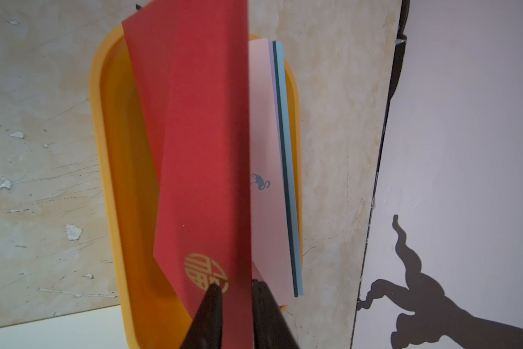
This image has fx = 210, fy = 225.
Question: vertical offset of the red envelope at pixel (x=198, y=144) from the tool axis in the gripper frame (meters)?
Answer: up: 0.062 meters

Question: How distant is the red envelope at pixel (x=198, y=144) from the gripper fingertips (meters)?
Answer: about 0.066 meters

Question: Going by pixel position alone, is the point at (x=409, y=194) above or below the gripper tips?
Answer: above

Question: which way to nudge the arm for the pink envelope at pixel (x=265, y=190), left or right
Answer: right

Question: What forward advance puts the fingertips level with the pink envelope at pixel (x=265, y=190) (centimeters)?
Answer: about 9.1 centimeters

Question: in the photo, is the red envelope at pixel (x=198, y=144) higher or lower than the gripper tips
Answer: higher

